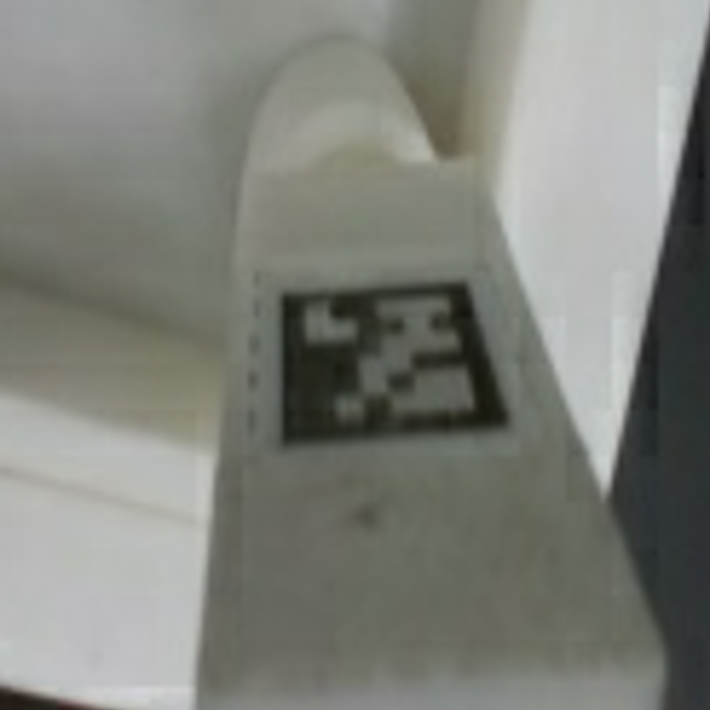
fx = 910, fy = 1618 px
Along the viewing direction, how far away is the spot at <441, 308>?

roughly 8.8 centimeters

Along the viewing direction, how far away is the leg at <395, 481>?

roughly 7.3 centimeters

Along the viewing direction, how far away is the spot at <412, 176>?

roughly 10.4 centimeters

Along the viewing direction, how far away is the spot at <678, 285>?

roughly 17.0 centimeters

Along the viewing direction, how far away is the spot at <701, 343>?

roughly 17.3 centimeters

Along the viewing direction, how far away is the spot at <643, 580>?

roughly 18.3 centimeters

